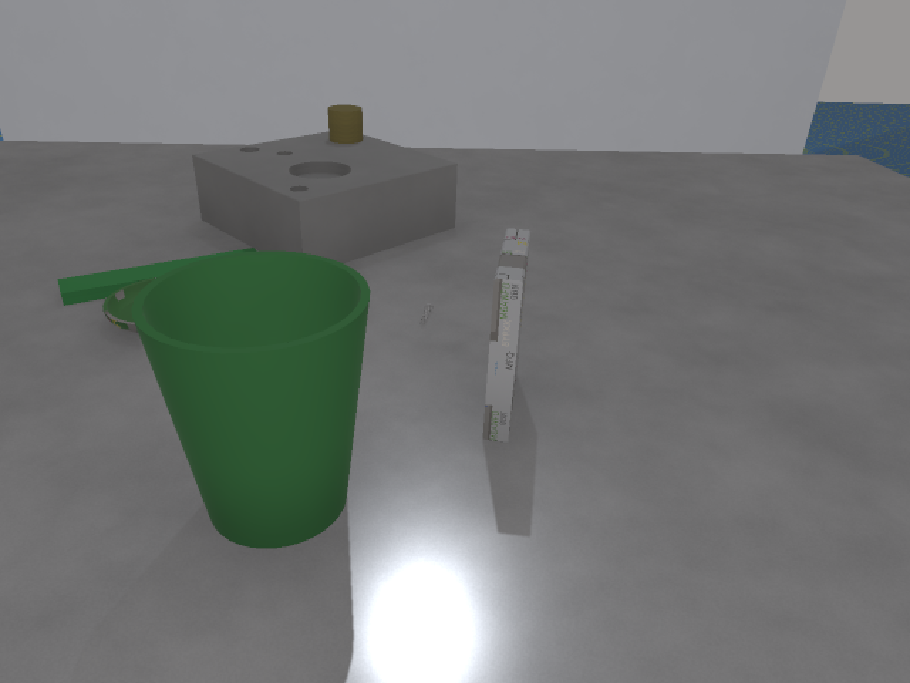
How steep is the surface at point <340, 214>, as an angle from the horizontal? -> 90°
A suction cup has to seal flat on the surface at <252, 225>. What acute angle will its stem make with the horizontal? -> 0°
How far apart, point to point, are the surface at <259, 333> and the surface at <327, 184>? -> 8 in
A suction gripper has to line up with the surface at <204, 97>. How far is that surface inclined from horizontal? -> 90°
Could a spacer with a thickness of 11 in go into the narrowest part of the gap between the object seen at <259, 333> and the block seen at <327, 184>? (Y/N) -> N
